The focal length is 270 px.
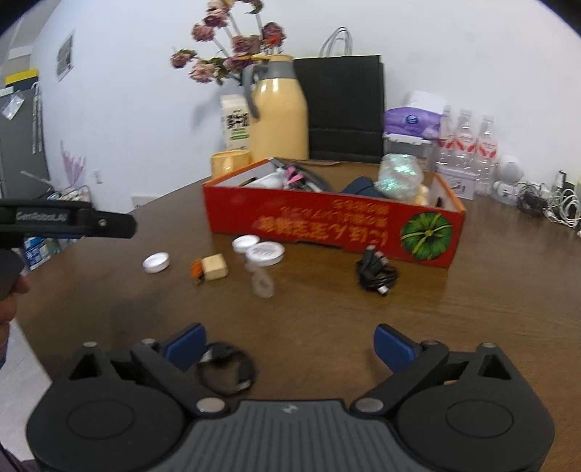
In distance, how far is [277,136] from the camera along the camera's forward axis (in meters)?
0.544

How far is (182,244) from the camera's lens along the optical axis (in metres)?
0.347

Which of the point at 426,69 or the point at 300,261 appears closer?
the point at 300,261

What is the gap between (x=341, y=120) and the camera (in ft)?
1.962

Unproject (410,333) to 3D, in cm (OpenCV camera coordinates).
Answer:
(9.6, 5.8, 19.8)

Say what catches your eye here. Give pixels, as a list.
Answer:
- black cable (376,274)

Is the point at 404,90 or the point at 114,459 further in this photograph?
the point at 404,90

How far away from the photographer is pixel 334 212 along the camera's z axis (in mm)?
291

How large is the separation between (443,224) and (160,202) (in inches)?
21.42

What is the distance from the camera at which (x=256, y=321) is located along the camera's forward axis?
21.9cm

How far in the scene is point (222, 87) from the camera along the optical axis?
778mm

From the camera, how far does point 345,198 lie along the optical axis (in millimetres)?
278

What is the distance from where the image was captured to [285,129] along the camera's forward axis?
0.538 m

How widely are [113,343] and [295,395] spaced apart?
0.162m

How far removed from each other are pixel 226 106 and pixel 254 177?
329 millimetres

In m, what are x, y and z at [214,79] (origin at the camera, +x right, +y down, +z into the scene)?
(-0.214, -0.502, 0.598)

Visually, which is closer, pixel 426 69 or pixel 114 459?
pixel 114 459

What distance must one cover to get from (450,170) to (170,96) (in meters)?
1.036
